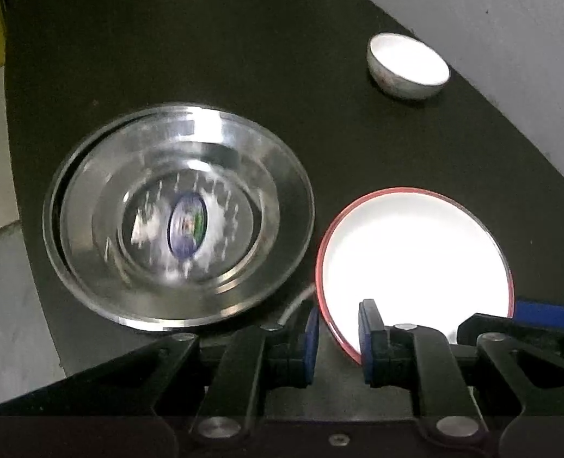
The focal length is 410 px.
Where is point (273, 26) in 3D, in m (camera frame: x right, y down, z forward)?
(-0.015, -0.223, 0.409)

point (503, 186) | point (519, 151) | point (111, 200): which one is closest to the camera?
point (111, 200)

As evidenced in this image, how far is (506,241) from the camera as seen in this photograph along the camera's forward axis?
0.972 feet

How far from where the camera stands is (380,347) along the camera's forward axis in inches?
4.03

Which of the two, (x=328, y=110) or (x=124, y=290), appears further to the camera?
(x=328, y=110)

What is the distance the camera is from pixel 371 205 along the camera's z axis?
0.587 ft

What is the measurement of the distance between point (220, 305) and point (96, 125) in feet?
0.619

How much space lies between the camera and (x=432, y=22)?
17.07 inches

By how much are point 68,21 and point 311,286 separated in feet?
1.297

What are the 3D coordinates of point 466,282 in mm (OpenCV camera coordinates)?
(84, 26, 172)

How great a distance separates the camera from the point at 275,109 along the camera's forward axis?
0.334 metres

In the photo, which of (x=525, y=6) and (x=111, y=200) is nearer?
(x=111, y=200)

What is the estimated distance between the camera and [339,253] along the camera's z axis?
173 millimetres

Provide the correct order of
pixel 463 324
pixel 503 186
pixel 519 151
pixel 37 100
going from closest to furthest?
pixel 463 324 → pixel 37 100 → pixel 503 186 → pixel 519 151

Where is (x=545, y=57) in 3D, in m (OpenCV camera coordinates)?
(0.271, -0.179, 0.329)

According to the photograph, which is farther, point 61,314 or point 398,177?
point 398,177

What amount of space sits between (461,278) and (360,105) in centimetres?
23.0

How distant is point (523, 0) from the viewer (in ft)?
1.045

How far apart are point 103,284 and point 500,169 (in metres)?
0.348

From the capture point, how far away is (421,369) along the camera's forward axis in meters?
0.075

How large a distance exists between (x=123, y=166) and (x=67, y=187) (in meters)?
0.043

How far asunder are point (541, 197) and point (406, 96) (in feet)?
0.554

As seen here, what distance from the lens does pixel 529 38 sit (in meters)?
0.335
